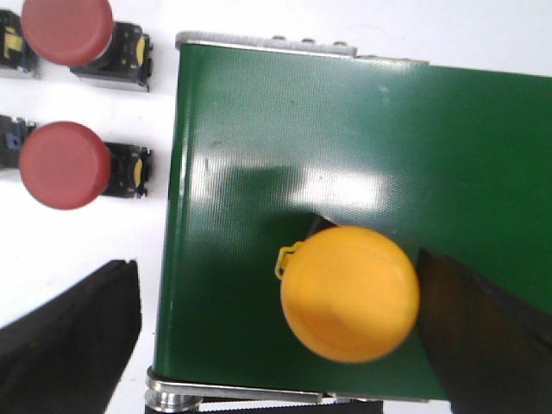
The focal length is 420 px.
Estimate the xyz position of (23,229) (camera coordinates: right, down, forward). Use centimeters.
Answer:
(-15.2, 2.5, 25.7)

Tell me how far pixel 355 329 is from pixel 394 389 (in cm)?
9.5

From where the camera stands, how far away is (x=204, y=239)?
0.624ft

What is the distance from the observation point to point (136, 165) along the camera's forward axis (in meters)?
0.220

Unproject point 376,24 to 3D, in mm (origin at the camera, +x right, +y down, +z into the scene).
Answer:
(59, -97, 253)

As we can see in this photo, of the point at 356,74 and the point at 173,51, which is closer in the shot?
the point at 356,74

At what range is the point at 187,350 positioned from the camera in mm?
190

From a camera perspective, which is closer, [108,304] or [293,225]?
[108,304]

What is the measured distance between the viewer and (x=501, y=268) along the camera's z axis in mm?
192

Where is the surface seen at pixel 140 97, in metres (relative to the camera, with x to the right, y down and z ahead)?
(-0.081, -0.054, 0.253)

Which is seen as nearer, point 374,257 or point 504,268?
point 374,257

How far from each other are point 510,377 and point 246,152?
5.36 inches

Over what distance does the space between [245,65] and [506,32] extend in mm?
170

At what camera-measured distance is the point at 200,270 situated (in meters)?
0.190

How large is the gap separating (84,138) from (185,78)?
50 millimetres

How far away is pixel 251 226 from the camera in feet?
0.624

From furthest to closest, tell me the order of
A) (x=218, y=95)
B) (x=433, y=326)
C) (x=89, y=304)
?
(x=218, y=95), (x=433, y=326), (x=89, y=304)

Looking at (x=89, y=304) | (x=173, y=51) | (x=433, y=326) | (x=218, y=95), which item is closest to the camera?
(x=89, y=304)

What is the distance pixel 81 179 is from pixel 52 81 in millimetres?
103

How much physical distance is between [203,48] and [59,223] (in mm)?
147

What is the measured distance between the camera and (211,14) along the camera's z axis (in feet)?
0.827

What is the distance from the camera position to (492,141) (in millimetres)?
191

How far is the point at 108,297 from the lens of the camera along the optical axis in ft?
0.302
